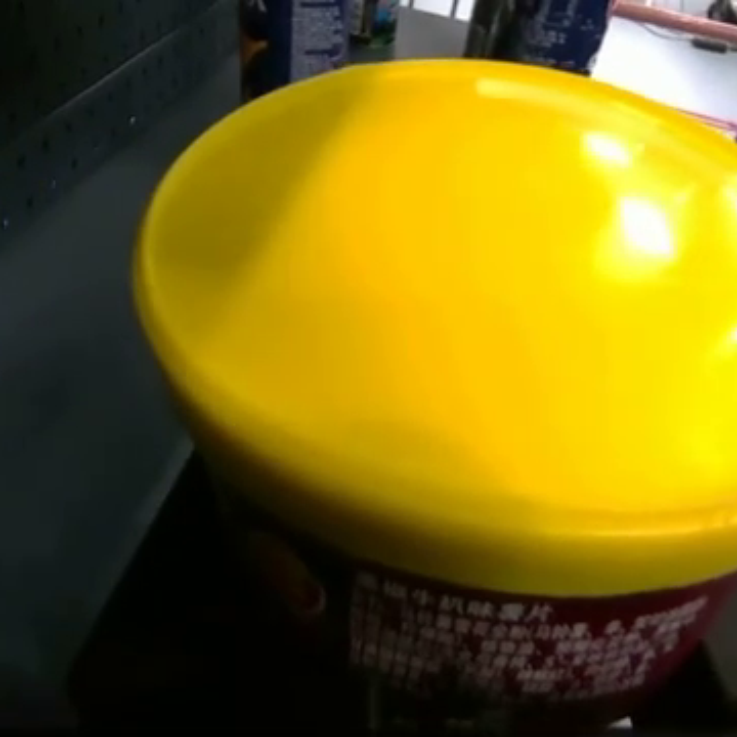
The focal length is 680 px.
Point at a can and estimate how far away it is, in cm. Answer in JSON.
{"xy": [308, 52], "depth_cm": 39.0}
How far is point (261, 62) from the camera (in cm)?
38.6
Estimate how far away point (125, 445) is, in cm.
29.3
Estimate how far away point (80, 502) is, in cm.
27.2
